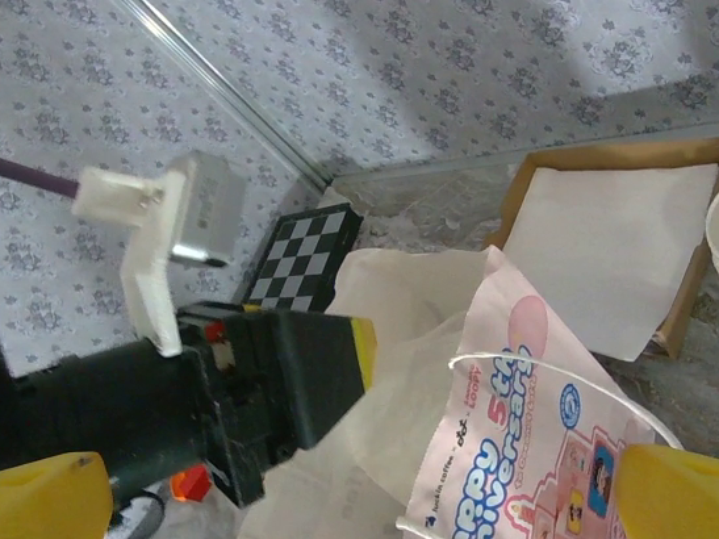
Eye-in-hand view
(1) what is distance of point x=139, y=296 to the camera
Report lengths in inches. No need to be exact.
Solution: 8in
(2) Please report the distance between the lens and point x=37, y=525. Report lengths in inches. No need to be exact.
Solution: 3in
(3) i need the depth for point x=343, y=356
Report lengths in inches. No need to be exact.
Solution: 9in
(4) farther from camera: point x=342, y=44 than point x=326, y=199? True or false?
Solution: false
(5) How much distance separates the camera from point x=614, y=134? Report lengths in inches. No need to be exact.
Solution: 26in
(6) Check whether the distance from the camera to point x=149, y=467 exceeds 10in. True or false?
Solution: false
